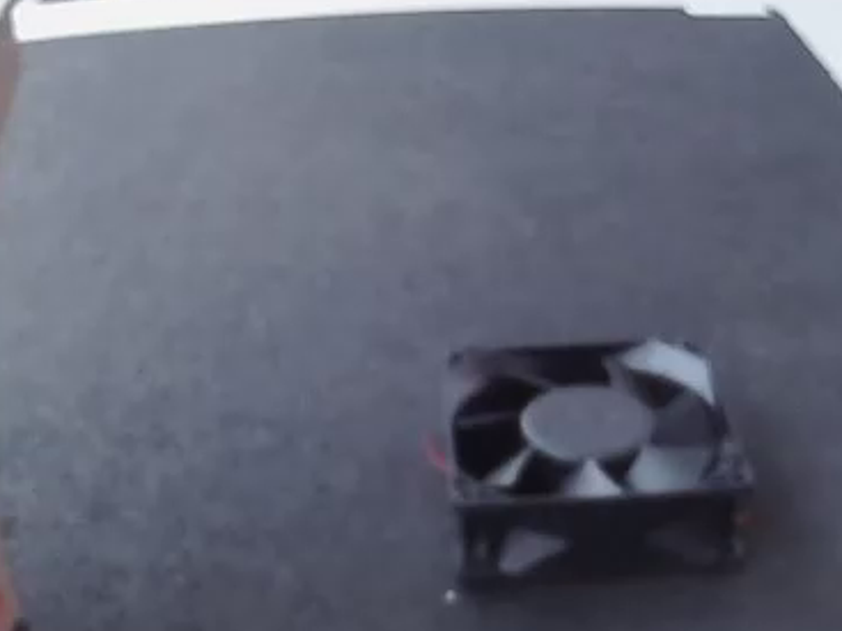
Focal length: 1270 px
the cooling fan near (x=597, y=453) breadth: 9 cm
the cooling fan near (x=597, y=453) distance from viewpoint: 39 cm
